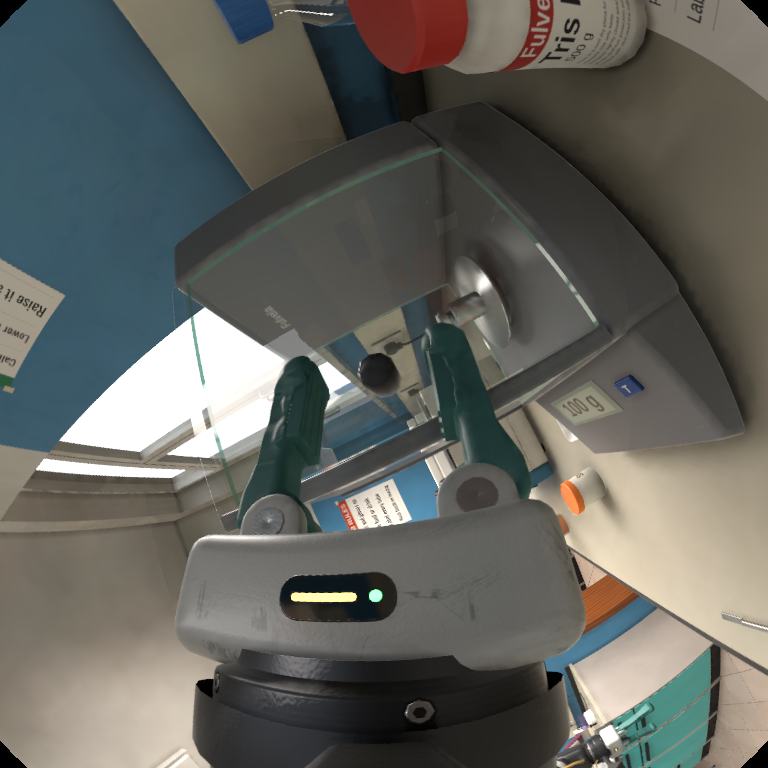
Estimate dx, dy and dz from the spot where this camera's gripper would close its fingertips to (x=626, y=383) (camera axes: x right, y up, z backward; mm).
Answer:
(156, -7, -35)

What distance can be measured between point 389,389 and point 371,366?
0.043 feet

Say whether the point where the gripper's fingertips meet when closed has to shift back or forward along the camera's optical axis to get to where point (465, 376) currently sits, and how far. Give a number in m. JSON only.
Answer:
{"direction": "back", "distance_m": 0.028}

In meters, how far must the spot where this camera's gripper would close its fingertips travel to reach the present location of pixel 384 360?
0.005

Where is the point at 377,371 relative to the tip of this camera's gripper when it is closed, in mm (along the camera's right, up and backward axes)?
(2, -3, -2)

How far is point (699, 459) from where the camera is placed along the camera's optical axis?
159 millimetres

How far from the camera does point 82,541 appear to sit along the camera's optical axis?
1.235m

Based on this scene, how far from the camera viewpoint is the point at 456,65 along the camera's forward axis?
85mm

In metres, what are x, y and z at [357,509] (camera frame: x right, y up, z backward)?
(-0.176, -0.836, -1.988)

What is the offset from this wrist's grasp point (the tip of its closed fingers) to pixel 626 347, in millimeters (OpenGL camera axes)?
(140, 13, -17)

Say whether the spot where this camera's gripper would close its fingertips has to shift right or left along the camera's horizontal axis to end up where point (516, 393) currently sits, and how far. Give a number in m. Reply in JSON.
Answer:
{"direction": "right", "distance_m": 0.063}

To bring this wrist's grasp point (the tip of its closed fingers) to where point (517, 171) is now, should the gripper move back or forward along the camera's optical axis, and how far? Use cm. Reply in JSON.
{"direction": "forward", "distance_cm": 3.8}

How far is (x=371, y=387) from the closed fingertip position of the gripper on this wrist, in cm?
0.9

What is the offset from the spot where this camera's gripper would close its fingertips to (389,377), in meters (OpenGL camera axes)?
(0.007, -0.005, -0.001)

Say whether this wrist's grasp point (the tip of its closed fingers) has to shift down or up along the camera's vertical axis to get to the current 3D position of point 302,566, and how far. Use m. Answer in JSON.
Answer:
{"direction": "down", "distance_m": 0.037}

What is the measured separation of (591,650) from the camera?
137.9 centimetres

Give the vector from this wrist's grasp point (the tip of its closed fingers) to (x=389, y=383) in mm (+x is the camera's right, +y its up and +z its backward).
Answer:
(7, -7, -3)

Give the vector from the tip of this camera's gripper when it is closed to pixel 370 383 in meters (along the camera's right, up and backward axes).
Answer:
(-0.001, -0.007, -0.002)
